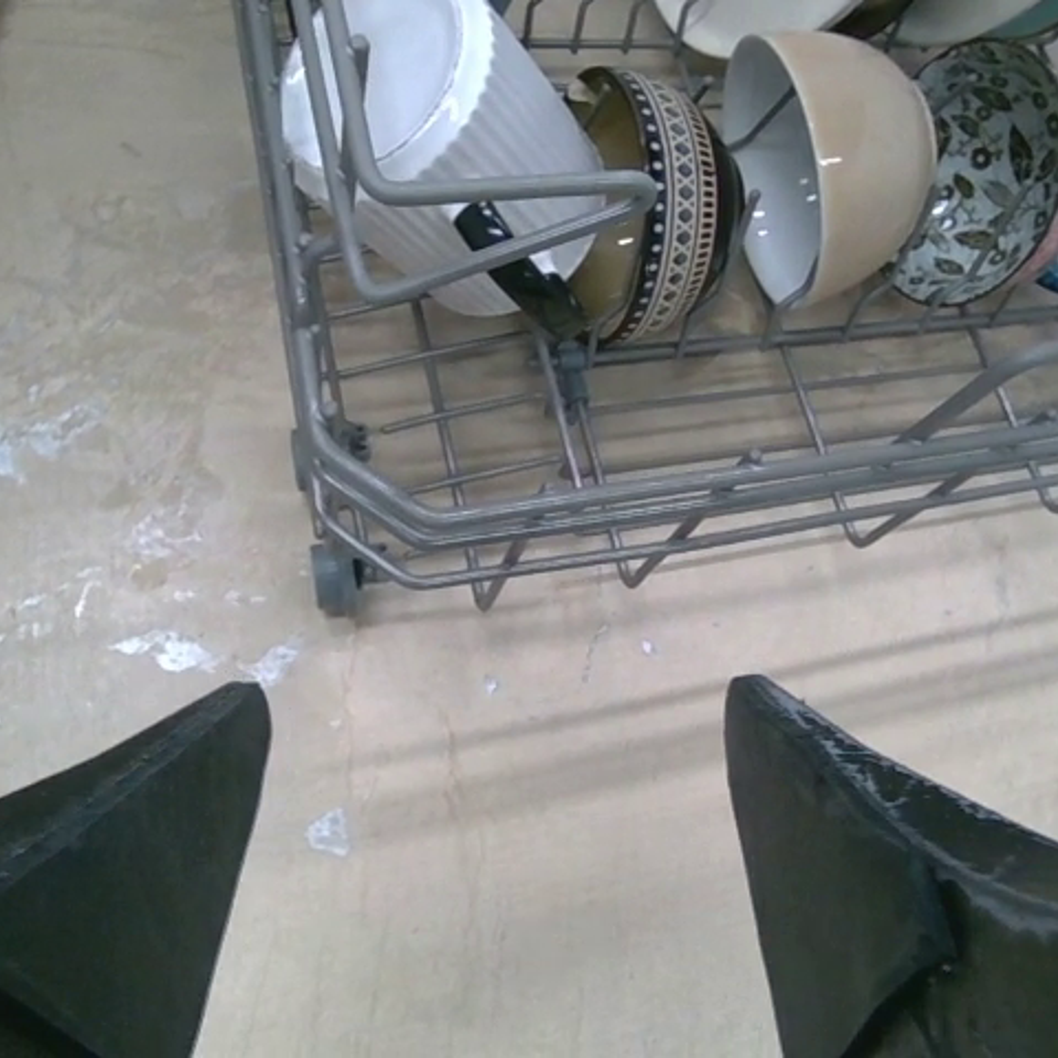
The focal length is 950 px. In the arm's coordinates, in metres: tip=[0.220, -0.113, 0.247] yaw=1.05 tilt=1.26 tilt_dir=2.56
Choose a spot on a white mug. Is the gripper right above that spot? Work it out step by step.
White mug: pixel (466, 109)
Going straight down, the gripper lands at: (404, 854)
Gap right in the image ≈ -0.005 m (as if seen from straight overhead; perspective puts the point's pixel right of the landing spot)
Gap up in the image ≈ 0.199 m
Image right, in the arm's axes = (cos(yaw), sin(yaw)) = (cos(1.05), sin(1.05)) = (0.498, 0.867)
Image up, in the arm's axes = (-sin(yaw), cos(yaw)) = (-0.867, 0.498)
Move = gap right · image right + gap up · image up = -0.005 · (0.498, 0.867) + 0.199 · (-0.867, 0.498) = (-0.175, 0.095) m
Target = tip + move = (0.220, -0.113) + (-0.175, 0.095) = (0.045, -0.018) m
Length of the move = √((-0.175)² + 0.095²) = 0.199 m
Lined up (within 0.02 m)? 0.199 ≥ 0.02, so no
